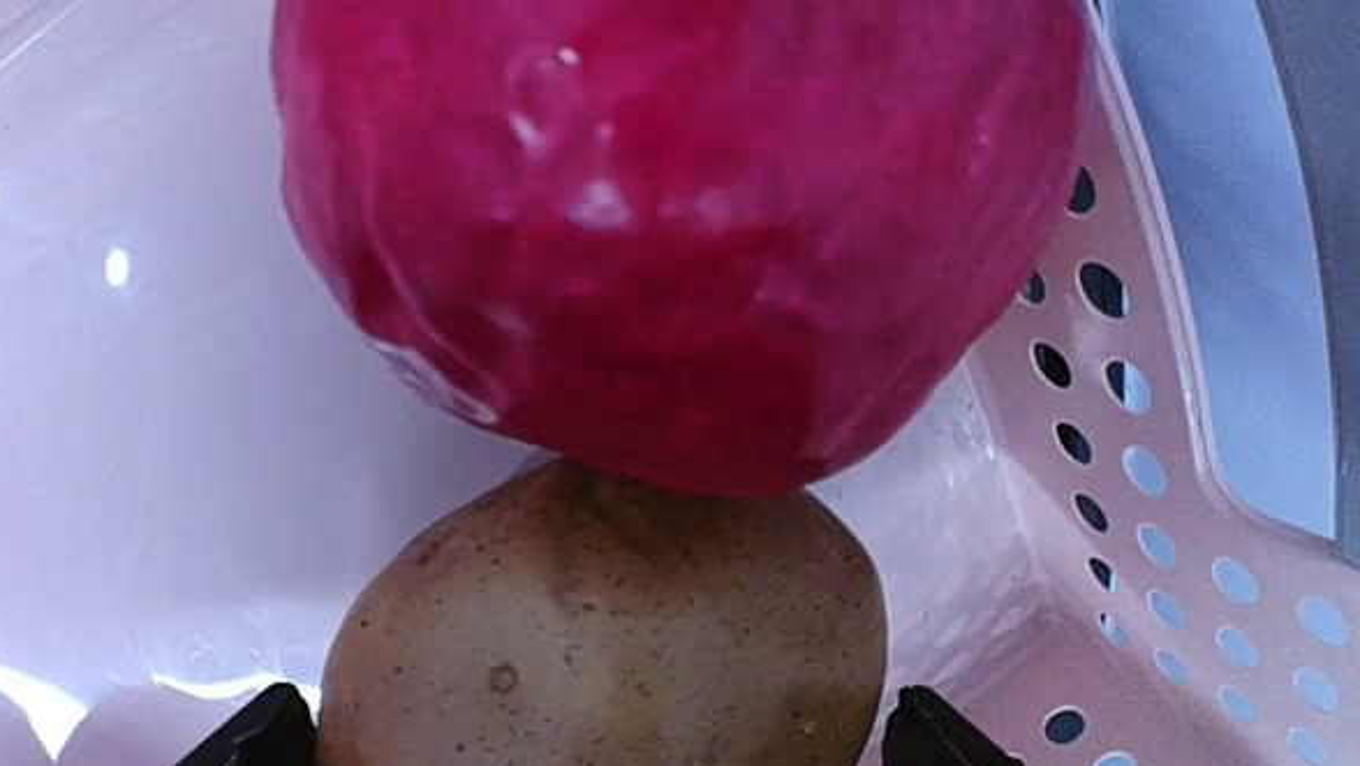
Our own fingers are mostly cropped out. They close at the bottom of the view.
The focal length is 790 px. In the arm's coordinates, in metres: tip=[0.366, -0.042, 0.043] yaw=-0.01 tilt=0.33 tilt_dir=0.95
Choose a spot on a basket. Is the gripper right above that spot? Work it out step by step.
Basket: at (144, 443)
Where the gripper would land: (601, 737)
Offset right in the picture ≈ -0.062 m
Offset up in the picture ≈ 0.034 m
Picture right, in the arm's axes = (cos(yaw), sin(yaw)) = (cos(-0.01), sin(-0.01)) = (1.000, -0.010)
Picture up, in the arm's axes = (-sin(yaw), cos(yaw)) = (0.010, 1.000)
Move = offset right × picture right + offset up × picture up = -0.062 × (1.000, -0.010) + 0.034 × (0.010, 1.000) = (-0.062, 0.035) m
Goal = tip + move = (0.366, -0.042) + (-0.062, 0.035) = (0.304, -0.007) m
Length of the move = √((-0.062)² + 0.035²) = 0.071 m
Lined up (within 0.02 m)? 0.071 ≥ 0.02, so no
